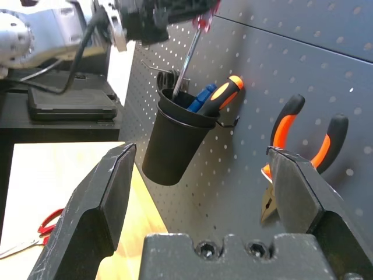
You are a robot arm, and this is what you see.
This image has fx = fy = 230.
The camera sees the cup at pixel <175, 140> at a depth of 29 centimetres.
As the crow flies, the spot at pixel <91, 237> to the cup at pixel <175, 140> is 22 centimetres.
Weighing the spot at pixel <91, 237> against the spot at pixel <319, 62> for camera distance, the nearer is the spot at pixel <91, 237>.
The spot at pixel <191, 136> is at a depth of 29 centimetres.
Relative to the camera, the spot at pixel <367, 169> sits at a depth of 19 centimetres.
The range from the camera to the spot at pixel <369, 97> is 19 centimetres.
